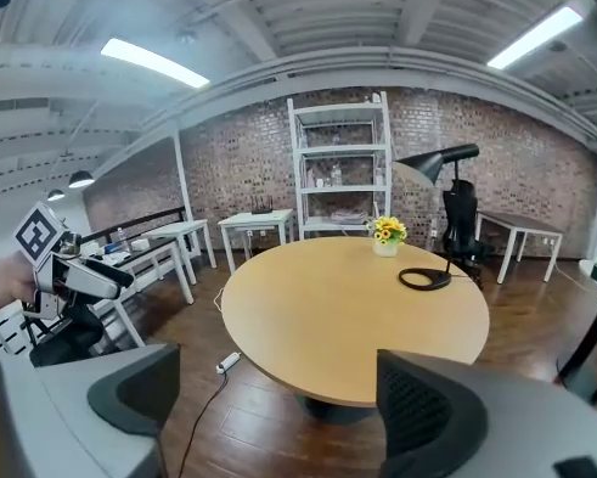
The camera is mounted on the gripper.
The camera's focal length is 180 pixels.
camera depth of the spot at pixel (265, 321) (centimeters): 47.7
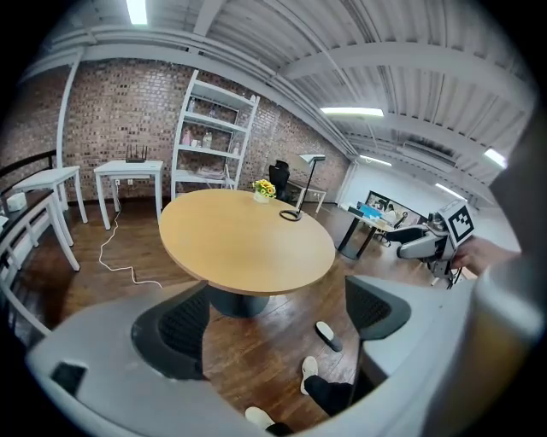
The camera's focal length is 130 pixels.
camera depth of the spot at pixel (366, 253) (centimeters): 250.9
